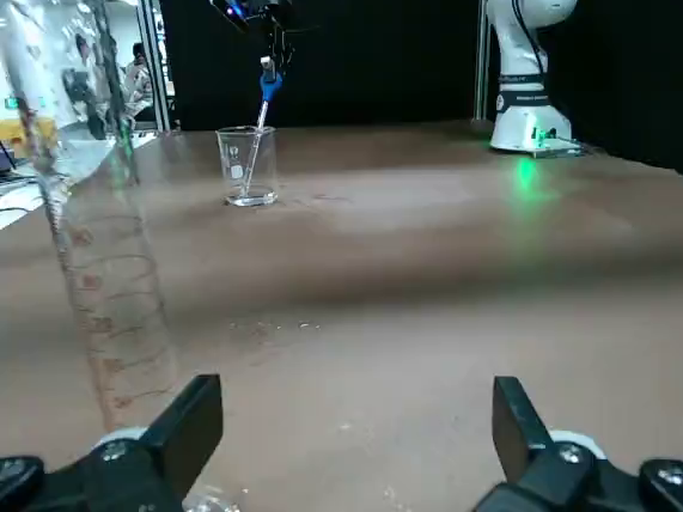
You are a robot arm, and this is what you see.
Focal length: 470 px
I need the offset from my fingertips to the cylinder at (92, 253) along my own left/right, up/down and forward/back axes.
A) left by 8.7 cm, down by 4.4 cm, back by 0.1 cm
B) right by 8.7 cm, down by 4.4 cm, back by 0.1 cm
C) right by 8.7 cm, up by 4.4 cm, back by 0.1 cm
D) left by 8.7 cm, up by 4.4 cm, back by 0.1 cm
Answer: D)
